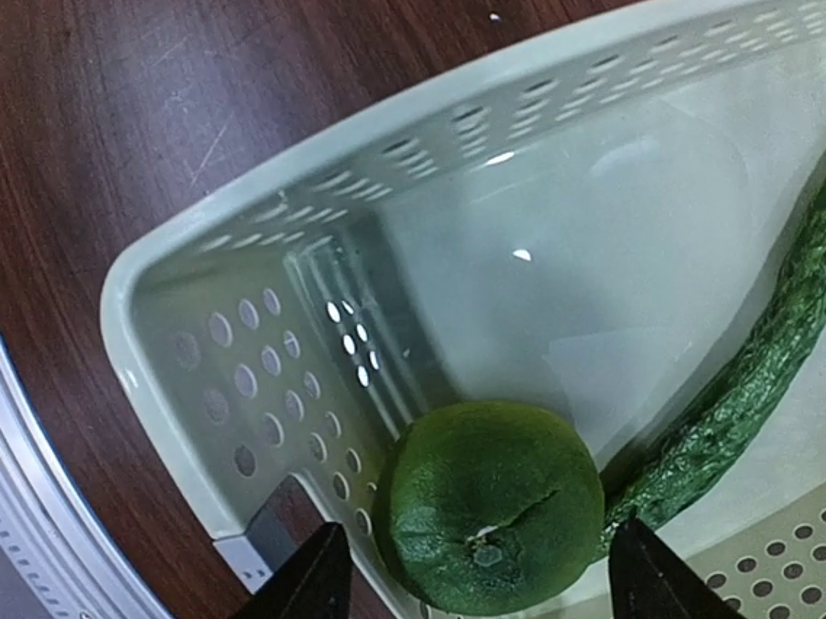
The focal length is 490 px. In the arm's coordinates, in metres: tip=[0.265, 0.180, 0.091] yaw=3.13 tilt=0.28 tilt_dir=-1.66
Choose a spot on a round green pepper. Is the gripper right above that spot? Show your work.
Round green pepper: at (492, 509)
Where the gripper would land: (476, 474)
Offset right in the picture ~ 0.004 m
Offset up in the picture ~ -0.010 m
Picture right, in the arm's axes = (cos(yaw), sin(yaw)) = (cos(3.13), sin(3.13)) = (-1.000, 0.012)
Picture up, in the arm's axes = (-sin(yaw), cos(yaw)) = (-0.012, -1.000)
Move = offset right * picture right + offset up * picture up = 0.004 * (-1.000, 0.012) + (-0.010) * (-0.012, -1.000) = (-0.004, 0.010) m
Target = tip + move = (0.265, 0.180) + (-0.004, 0.010) = (0.261, 0.190) m
Distance to move = sqrt((-0.004)**2 + 0.010**2) = 0.011 m
Lined up (within 0.02 m)? 0.011 < 0.02, so yes
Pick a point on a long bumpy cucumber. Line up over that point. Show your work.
Long bumpy cucumber: at (784, 362)
Where the gripper would land: (476, 474)
Offset right in the picture ~ 0.106 m
Offset up in the picture ~ 0.019 m
Picture right, in the arm's axes = (cos(yaw), sin(yaw)) = (cos(3.13), sin(3.13)) = (-1.000, 0.012)
Picture up, in the arm's axes = (-sin(yaw), cos(yaw)) = (-0.012, -1.000)
Move = offset right * picture right + offset up * picture up = 0.106 * (-1.000, 0.012) + 0.019 * (-0.012, -1.000) = (-0.106, -0.018) m
Target = tip + move = (0.265, 0.180) + (-0.106, -0.018) = (0.159, 0.162) m
Distance to move = sqrt((-0.106)**2 + (-0.018)**2) = 0.108 m
Lined up to begin with (within 0.02 m)? 0.108 >= 0.02, so no
